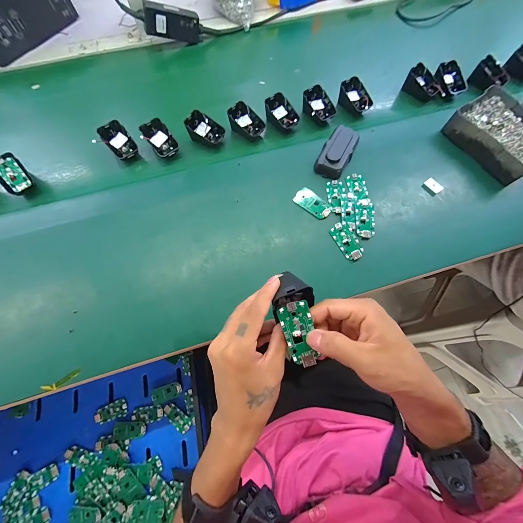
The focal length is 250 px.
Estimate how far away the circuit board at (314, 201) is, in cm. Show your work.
Edges: (296, 192), (328, 215)
Actual size ≈ 6.6 cm
Size in pixels = √((328 − 296)² + (215 − 192)²) = 39 px
Depth = focal length × actual size ÷ size in pixels = 250 × 6.6 ÷ 39 = 42.3 cm
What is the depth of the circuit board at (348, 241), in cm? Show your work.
Edges: (335, 224), (359, 259)
Actual size ≈ 6.7 cm
Size in pixels = √((359 − 335)² + (259 − 224)²) = 42 px
Depth = focal length × actual size ÷ size in pixels = 250 × 6.7 ÷ 42 = 39.9 cm
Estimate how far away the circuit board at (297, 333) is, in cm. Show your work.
Edges: (291, 301), (308, 367)
Actual size ≈ 6.7 cm
Size in pixels = √((308 − 291)² + (367 − 301)²) = 68 px
Depth = focal length × actual size ÷ size in pixels = 250 × 6.7 ÷ 68 = 24.6 cm
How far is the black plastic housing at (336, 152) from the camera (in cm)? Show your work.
Edges: (349, 127), (324, 177)
Actual size ≈ 10.1 cm
Size in pixels = √((349 − 324)² + (177 − 127)²) = 56 px
Depth = focal length × actual size ÷ size in pixels = 250 × 10.1 ÷ 56 = 45.1 cm
